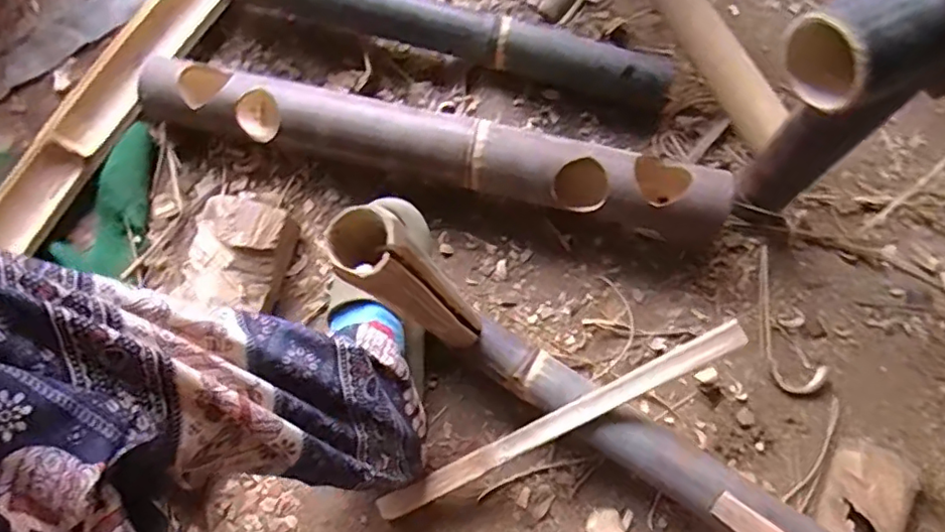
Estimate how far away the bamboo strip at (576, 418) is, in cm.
55.8
